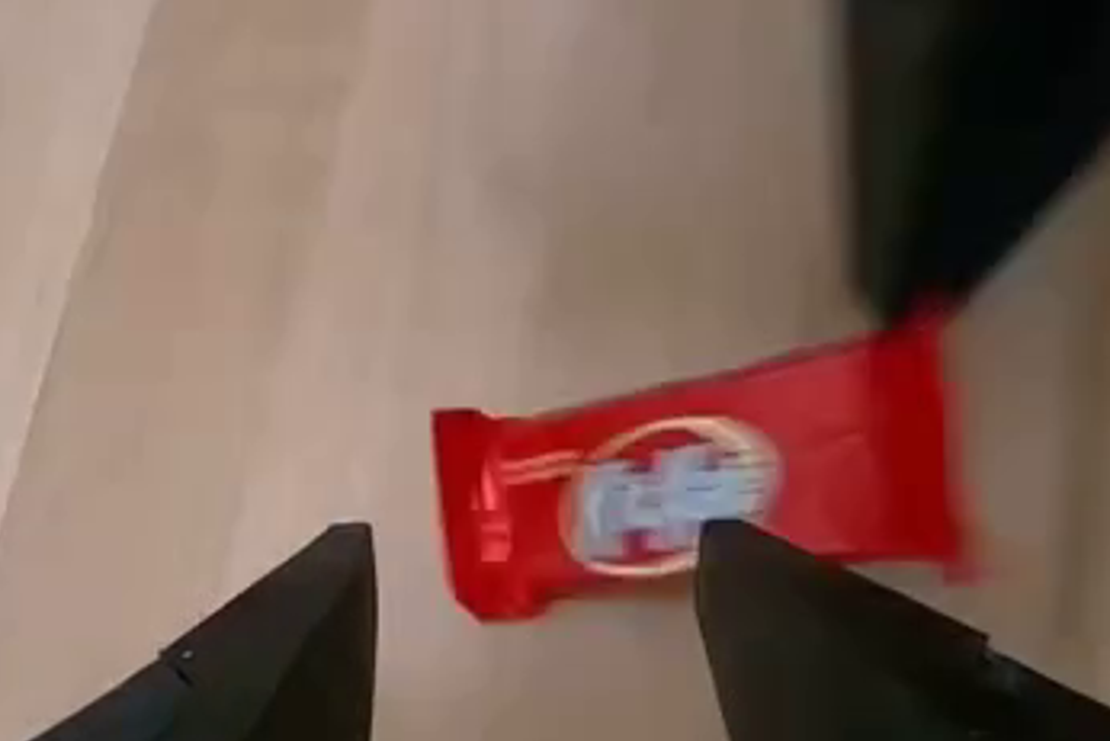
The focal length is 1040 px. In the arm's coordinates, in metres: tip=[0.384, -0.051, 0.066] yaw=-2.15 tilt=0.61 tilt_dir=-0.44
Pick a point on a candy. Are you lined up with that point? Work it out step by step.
Candy: pixel (797, 444)
Where the gripper would land if it went straight down: (539, 619)
Gap right in the image ~ 0.039 m
Gap up in the image ~ 0.023 m
Image right, in the arm's axes = (cos(yaw), sin(yaw)) = (cos(-2.15), sin(-2.15)) = (-0.547, -0.837)
Image up, in the arm's axes = (-sin(yaw), cos(yaw)) = (0.837, -0.547)
Move = gap right * image right + gap up * image up = 0.039 * (-0.547, -0.837) + 0.023 * (0.837, -0.547) = (-0.002, -0.045) m
New position = tip + move = (0.384, -0.051) + (-0.002, -0.045) = (0.382, -0.096) m
Distance to move = sqrt((-0.002)**2 + (-0.045)**2) = 0.045 m
Lined up (within 0.02 m)? 0.045 >= 0.02, so no
